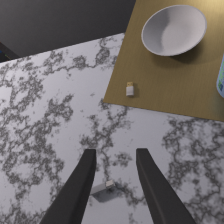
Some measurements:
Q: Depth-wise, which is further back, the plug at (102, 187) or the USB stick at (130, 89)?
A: the USB stick
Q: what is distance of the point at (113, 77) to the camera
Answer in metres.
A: 0.450 metres
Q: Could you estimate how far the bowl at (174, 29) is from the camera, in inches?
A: 16.9 inches
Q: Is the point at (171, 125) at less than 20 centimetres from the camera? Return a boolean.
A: false
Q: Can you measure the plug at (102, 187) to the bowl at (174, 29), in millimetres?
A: 371 millimetres
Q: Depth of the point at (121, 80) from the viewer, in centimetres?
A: 43.7 centimetres
